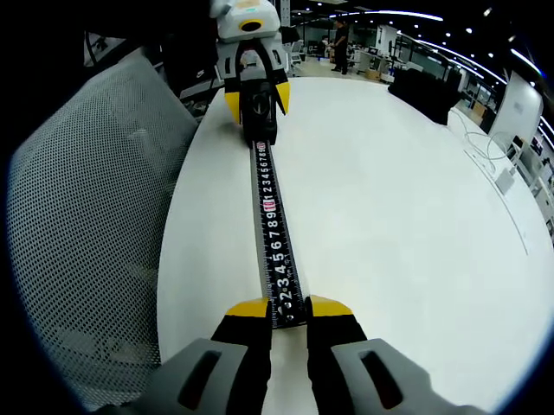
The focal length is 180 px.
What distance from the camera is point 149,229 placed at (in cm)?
17.2

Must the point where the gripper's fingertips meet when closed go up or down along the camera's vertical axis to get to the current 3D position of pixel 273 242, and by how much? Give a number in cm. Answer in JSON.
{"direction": "up", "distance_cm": 3.8}

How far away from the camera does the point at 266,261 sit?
13.2 cm

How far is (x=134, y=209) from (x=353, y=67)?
15.519ft

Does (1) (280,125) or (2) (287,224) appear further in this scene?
(1) (280,125)

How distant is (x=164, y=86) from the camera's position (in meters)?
0.222

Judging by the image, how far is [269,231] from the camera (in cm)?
14.8

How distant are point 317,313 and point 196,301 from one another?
10.1 cm

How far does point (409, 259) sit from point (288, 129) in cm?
24.2

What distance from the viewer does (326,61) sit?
138.59 inches

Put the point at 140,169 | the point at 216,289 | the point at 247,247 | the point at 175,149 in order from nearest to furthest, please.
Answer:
the point at 216,289 → the point at 247,247 → the point at 140,169 → the point at 175,149

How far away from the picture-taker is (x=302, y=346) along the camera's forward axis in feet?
0.348

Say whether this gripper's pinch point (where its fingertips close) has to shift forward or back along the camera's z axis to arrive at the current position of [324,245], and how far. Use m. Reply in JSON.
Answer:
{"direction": "forward", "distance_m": 0.029}

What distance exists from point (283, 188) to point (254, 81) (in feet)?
0.495

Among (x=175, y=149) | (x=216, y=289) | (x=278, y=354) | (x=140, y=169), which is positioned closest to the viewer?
(x=278, y=354)

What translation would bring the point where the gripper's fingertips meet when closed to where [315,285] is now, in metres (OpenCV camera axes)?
(0.020, -0.005, 0.008)

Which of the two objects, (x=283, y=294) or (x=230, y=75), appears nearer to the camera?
(x=283, y=294)

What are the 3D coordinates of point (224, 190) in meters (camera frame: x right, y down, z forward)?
(-0.067, -0.024, 0.194)

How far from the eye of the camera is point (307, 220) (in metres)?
0.169

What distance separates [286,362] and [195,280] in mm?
100

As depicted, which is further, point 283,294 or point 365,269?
point 365,269

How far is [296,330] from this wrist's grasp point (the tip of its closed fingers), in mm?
27

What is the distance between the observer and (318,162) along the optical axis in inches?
8.53

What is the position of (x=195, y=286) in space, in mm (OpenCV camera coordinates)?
(-76, 63, 133)

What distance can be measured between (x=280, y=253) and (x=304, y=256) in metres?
0.024

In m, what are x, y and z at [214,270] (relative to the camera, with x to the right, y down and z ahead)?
(-0.060, 0.049, 0.142)

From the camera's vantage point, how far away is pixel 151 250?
6.49 inches
